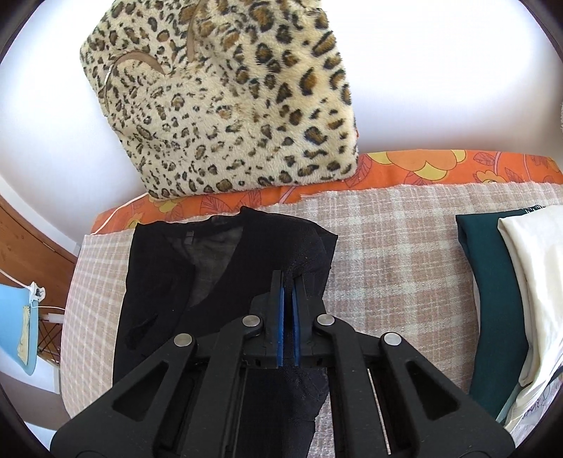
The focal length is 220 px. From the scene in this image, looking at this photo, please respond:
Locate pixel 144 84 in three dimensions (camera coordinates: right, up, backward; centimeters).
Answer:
(-18.4, 18.5, -20.3)

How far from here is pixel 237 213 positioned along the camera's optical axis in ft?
0.912

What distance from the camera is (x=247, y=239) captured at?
23.2 cm

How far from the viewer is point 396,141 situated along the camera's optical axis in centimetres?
28.2

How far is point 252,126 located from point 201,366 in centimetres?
23.2

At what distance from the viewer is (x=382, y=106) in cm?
24.8

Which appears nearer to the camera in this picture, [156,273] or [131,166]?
[156,273]

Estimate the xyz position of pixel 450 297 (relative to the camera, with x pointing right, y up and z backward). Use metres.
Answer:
(0.146, -0.064, -0.142)

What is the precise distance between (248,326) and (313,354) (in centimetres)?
2.6

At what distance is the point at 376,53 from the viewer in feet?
0.622

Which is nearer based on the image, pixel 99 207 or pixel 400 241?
pixel 400 241

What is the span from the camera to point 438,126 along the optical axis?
0.248 m

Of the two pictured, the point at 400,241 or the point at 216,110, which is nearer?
the point at 400,241

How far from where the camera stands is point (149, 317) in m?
0.212

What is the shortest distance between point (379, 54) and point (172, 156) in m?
0.313

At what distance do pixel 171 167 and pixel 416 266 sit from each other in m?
0.335

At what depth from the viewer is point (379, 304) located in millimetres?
165

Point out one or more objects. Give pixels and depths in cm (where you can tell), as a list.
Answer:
- folded dark green cloth (493,282)
- garment (217,257): 24.3 cm
- orange floral sheet (415,165): 23.2 cm
- leopard-print cushion (225,101): 21.6 cm
- cream cloth (535,274)
